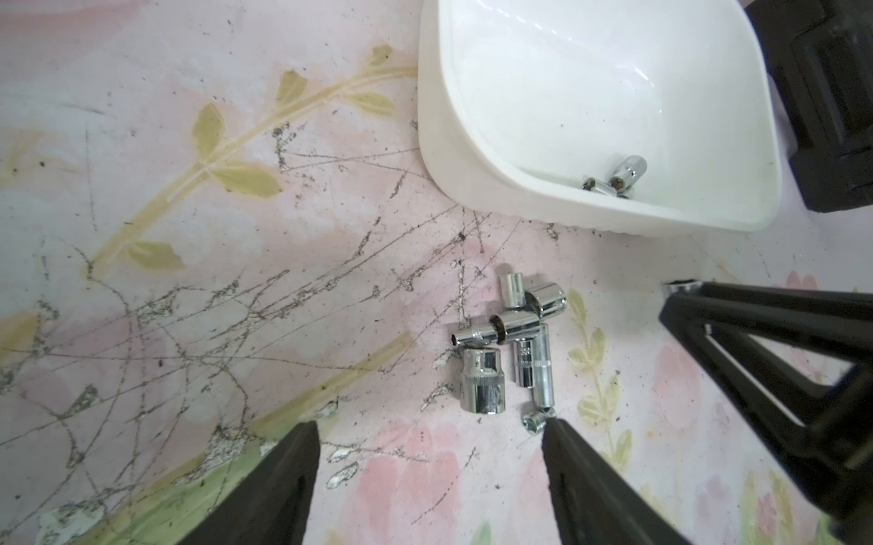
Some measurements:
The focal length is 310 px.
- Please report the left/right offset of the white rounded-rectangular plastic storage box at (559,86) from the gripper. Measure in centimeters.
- right 9.3 centimetres
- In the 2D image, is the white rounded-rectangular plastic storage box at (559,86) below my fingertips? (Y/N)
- N
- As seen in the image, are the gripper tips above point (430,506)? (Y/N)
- Y
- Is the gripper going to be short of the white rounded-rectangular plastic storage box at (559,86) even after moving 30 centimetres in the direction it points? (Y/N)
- N
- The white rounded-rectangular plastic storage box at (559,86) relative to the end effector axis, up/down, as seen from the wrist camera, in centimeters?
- up 9.7 centimetres
